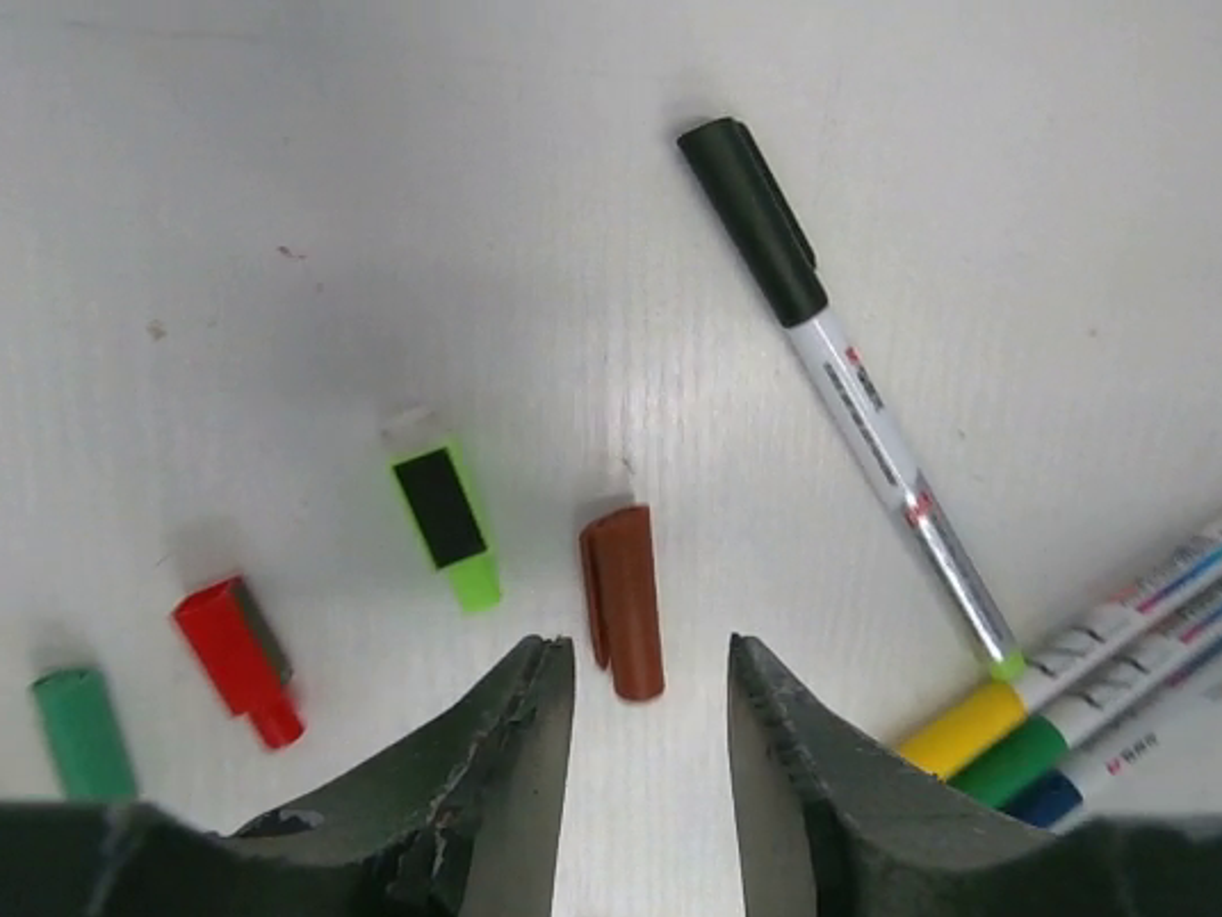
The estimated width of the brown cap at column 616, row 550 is 1.4 centimetres.
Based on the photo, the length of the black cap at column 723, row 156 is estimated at 4.1 centimetres.
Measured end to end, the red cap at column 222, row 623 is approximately 3.5 centimetres.
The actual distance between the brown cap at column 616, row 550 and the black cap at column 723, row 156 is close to 7.8 centimetres.
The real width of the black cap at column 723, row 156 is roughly 1.2 centimetres.
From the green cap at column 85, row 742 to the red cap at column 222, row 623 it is 3.7 centimetres.
